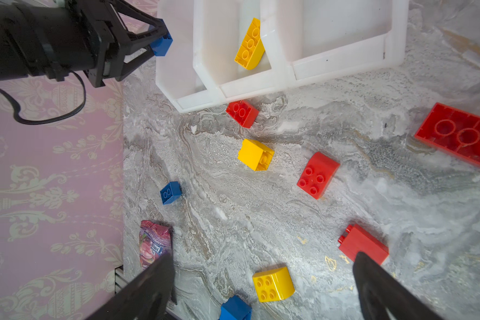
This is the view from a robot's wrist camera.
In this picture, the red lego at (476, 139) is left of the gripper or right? right
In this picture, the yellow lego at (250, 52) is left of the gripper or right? left
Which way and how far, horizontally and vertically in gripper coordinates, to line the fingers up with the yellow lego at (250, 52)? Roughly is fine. 1 centimetre to the left; 10 centimetres up
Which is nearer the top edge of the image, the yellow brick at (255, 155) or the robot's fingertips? the yellow brick at (255, 155)
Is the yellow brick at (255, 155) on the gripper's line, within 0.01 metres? no
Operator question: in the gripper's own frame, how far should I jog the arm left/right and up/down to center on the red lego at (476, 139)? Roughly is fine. 18 centimetres right and 3 centimetres up
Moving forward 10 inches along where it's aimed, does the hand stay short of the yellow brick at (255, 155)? no
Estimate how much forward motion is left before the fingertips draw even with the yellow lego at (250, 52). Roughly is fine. 26 centimetres
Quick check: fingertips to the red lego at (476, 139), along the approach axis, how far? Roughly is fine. 8 centimetres
